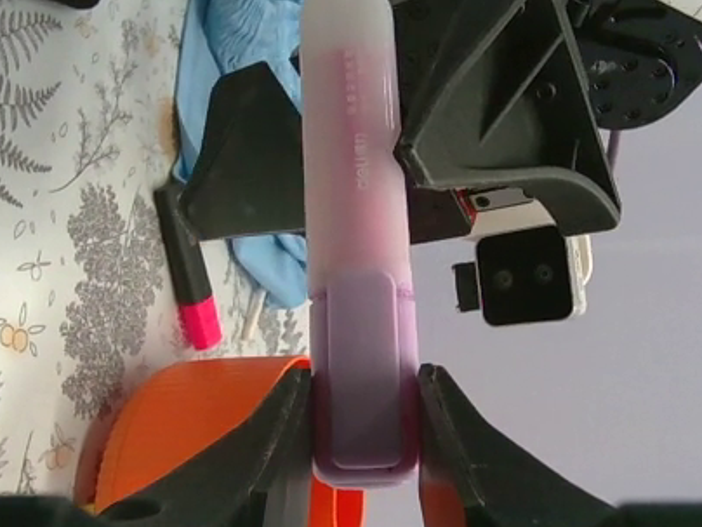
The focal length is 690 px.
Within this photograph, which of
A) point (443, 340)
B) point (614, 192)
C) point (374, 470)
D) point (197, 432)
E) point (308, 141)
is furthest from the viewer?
point (443, 340)

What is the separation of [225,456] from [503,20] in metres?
0.136

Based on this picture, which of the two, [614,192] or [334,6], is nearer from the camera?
[334,6]

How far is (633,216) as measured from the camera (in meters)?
0.739

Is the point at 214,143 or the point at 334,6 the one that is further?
the point at 214,143

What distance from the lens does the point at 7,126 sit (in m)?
0.299

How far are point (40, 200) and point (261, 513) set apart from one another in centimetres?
28.1

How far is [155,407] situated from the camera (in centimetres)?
33.0

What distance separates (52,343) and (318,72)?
0.217 metres

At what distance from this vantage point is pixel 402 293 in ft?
0.477

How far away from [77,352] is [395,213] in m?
0.235

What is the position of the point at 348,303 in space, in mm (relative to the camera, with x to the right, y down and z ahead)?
(0, 8, 144)

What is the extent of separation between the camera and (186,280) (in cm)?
42.4

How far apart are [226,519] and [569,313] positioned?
0.799 ft

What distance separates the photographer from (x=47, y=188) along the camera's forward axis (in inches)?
12.62

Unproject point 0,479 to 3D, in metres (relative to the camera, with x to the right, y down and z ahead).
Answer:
(-0.144, 0.089, 0.280)

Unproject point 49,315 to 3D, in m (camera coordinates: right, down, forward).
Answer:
(-0.138, 0.024, 0.316)

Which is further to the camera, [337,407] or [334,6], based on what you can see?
[334,6]

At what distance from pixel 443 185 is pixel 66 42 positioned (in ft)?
0.836

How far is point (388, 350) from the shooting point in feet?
0.459

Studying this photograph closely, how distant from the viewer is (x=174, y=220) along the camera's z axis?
1.361 ft

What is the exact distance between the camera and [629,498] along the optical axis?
66.1 cm

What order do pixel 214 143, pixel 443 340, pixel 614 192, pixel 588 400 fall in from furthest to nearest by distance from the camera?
pixel 443 340 > pixel 588 400 > pixel 614 192 > pixel 214 143
